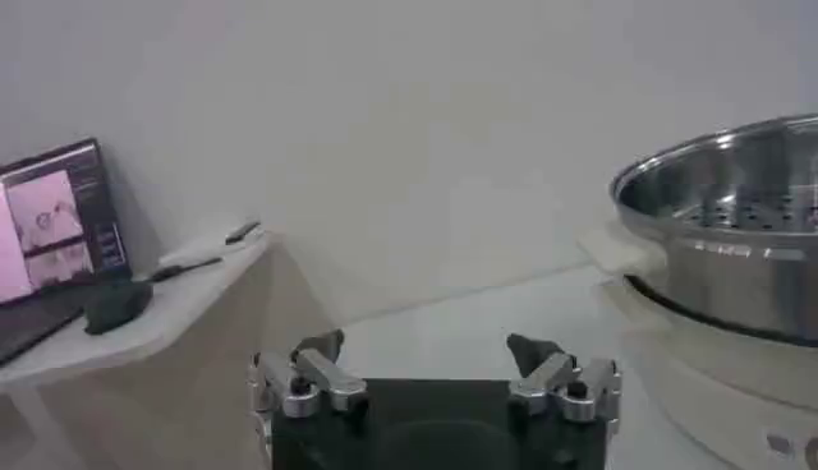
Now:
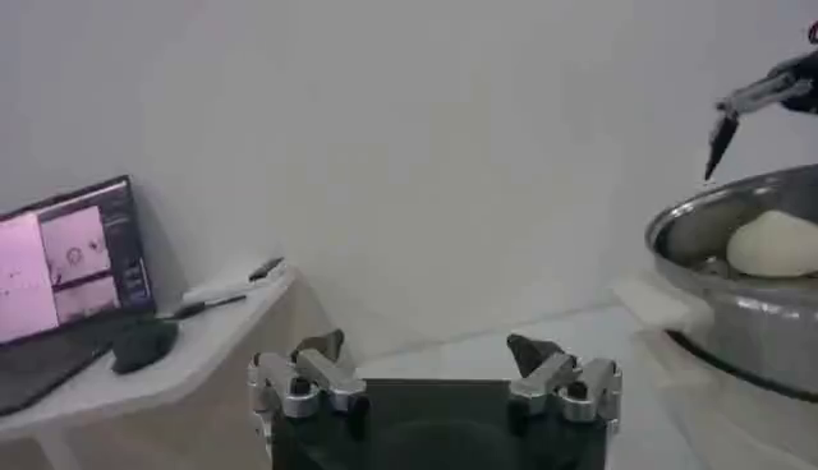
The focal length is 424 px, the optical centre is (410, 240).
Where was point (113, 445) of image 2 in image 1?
[95, 410]
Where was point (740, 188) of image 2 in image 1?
[705, 143]
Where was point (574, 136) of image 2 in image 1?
[550, 95]
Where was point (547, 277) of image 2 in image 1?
[523, 239]
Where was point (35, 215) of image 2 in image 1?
[2, 179]
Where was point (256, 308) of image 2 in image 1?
[232, 270]
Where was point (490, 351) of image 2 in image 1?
[467, 315]
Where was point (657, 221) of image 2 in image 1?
[624, 175]
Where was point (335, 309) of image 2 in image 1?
[314, 274]
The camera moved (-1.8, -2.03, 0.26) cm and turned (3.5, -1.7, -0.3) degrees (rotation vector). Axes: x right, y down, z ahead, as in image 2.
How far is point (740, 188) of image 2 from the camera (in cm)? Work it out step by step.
Same point in image 1: (705, 143)
Lens distortion: small
Without the rotation = (705, 143) rotated by (-3.5, 1.7, 0.3) degrees = (721, 170)
Disparity in x = 721 − 740 = -19 px
Pixels from centre = 721 − 410 = 311 px
Depth = (focal length × move right − pixels from centre × move ahead) ÷ disparity = (424 × (-1.8) − 311 × 0.26) ÷ (-19) = (-763.2 − 80.86) ÷ (-19) = -844.06 ÷ (-19) = 44.4 cm
